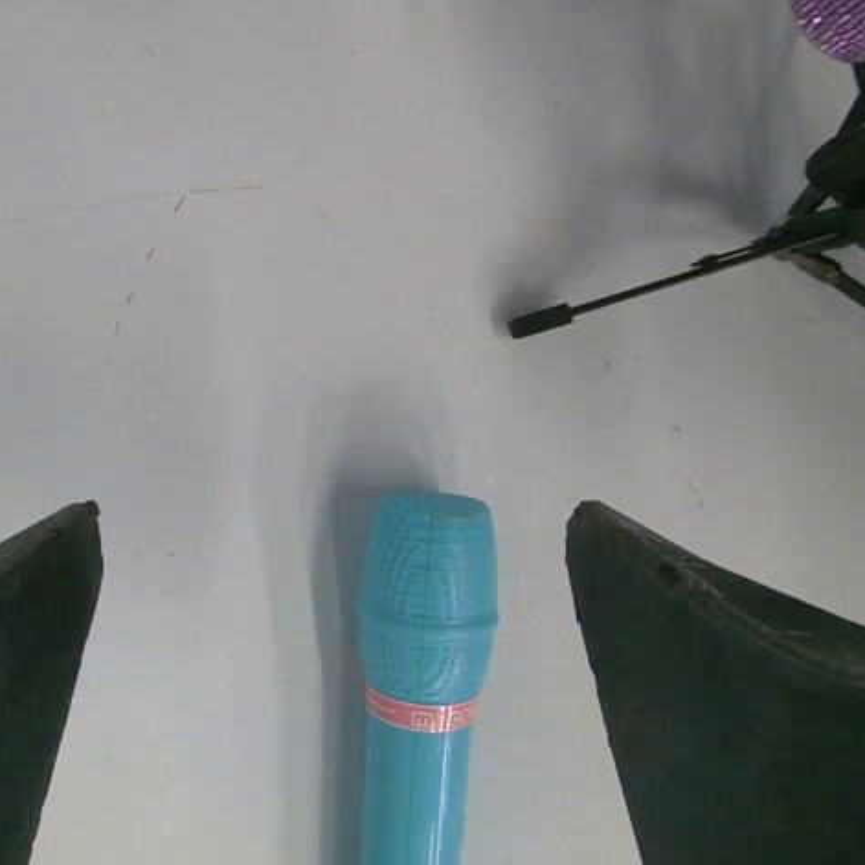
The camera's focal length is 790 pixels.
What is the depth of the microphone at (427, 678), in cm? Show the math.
True size ~ 3.6 cm
Opposite edges: (366, 678), (483, 678)
Apparent size = 483 - 366 = 117 px
Depth = focal length * true size / apparent size = 790 * 3.6 / 117 = 24.3 cm
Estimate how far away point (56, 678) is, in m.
0.125
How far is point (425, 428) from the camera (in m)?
0.279
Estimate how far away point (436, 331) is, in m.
0.278
